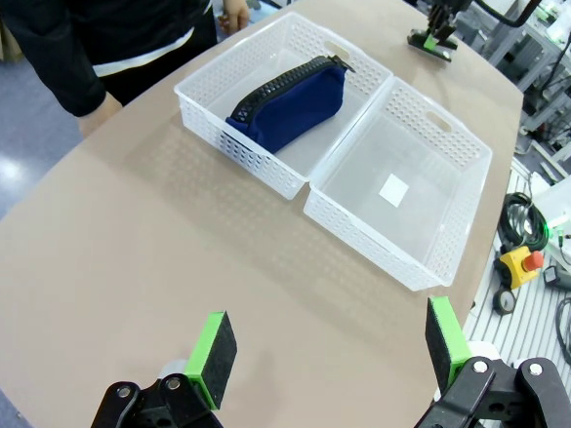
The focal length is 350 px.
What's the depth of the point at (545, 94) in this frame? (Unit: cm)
195

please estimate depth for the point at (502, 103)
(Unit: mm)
744

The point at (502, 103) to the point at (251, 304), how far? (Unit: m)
0.78

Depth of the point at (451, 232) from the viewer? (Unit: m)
0.48

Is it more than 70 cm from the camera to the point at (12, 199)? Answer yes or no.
yes

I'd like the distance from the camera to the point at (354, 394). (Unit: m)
0.38

